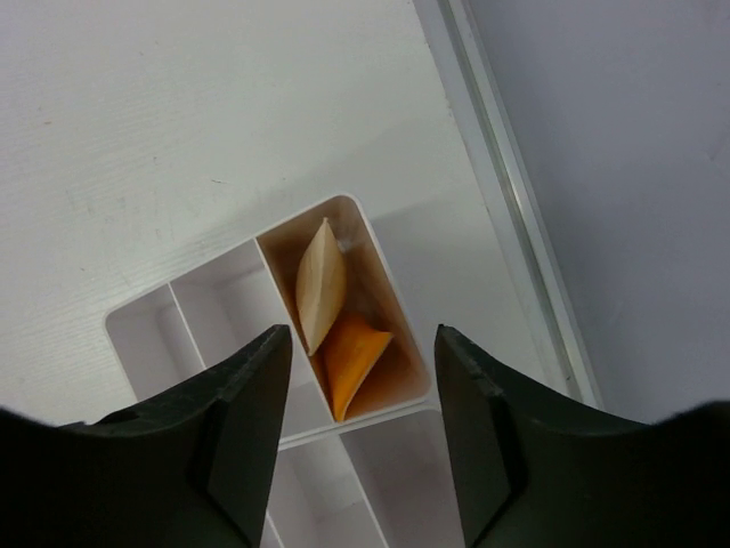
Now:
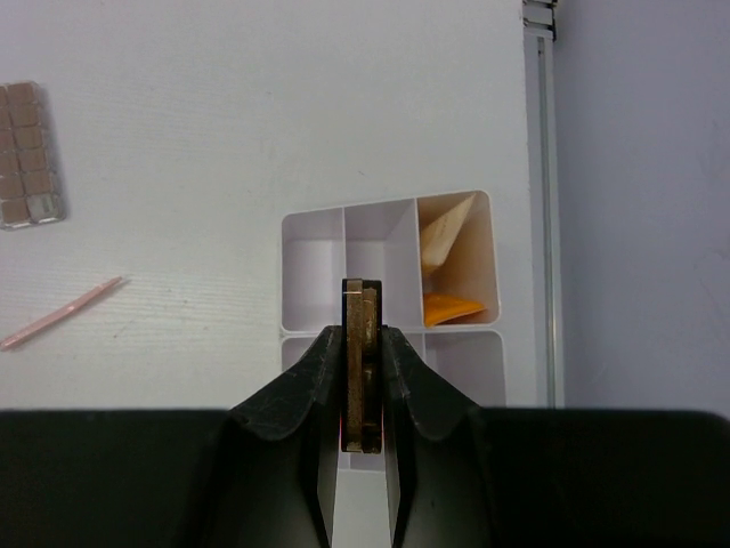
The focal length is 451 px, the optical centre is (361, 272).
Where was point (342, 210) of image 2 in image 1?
[169, 286]
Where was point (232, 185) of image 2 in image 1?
[57, 269]
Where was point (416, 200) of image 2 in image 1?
[257, 240]
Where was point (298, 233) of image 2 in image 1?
[157, 307]
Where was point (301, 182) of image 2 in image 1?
[144, 226]
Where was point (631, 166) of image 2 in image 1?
[579, 24]
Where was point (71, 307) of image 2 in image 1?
out of view
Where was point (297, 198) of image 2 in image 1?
[147, 250]
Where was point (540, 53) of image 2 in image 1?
out of view
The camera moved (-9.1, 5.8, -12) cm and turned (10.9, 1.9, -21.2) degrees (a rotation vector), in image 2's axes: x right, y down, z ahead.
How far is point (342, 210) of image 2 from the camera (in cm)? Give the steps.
Match in image 1: (169, 286)
Lens distortion: small
Without the rotation = (169, 286) rotated by (-10.9, -1.9, 21.2) degrees = (142, 296)
Disparity in x = 142 - 342 = -200 px
Pixels from centre = 142 - 361 = -219 px
Depth = (focal length * move right - pixels from centre * move ahead) / disparity = (451 * (-9.1) - (-219) * (-12)) / (-200) = (-4104.1 - 2628) / (-200) = -6732.1 / (-200) = 33.7 cm
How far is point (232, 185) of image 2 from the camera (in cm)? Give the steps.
Match in image 1: (57, 269)
Lens distortion: small
Without the rotation = (57, 269) rotated by (-10.9, -1.9, 21.2) degrees = (44, 239)
Disparity in x = 44 - 232 = -188 px
Pixels from centre = 44 - 361 = -317 px
Depth = (focal length * move right - pixels from centre * move ahead) / disparity = (451 * (-9.1) - (-317) * (-12)) / (-188) = (-4104.1 - 3804) / (-188) = -7908.1 / (-188) = 42.1 cm
